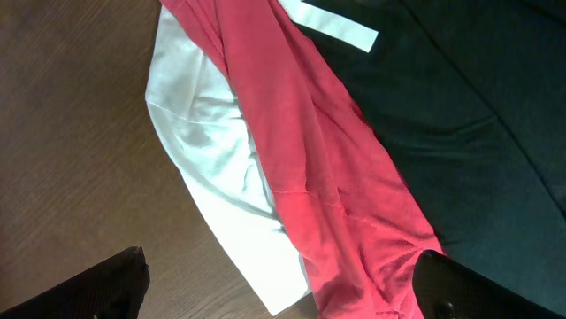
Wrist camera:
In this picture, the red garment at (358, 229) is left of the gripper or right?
Going by the photo, right.
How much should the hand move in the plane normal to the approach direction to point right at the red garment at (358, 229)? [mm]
It's 61 mm right and 73 mm down in the gripper's frame.
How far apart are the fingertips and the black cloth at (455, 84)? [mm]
I'd put it at 181 mm.
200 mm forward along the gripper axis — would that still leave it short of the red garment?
No
